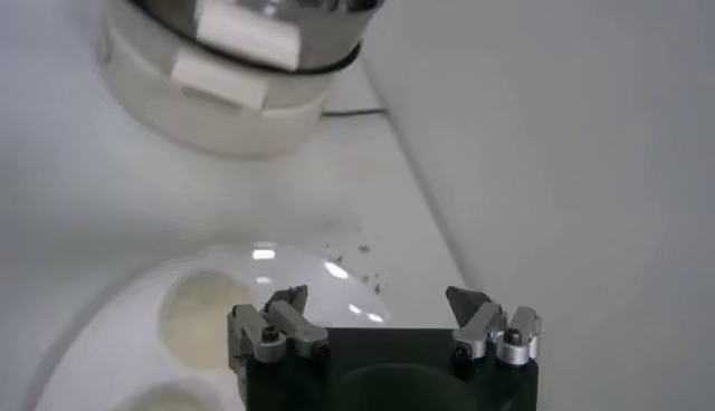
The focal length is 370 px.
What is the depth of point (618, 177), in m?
0.38
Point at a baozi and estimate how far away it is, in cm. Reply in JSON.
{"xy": [202, 317], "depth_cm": 32.7}
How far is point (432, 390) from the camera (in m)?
0.13
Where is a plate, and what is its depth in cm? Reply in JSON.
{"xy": [124, 325], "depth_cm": 29.0}
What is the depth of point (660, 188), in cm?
35.1
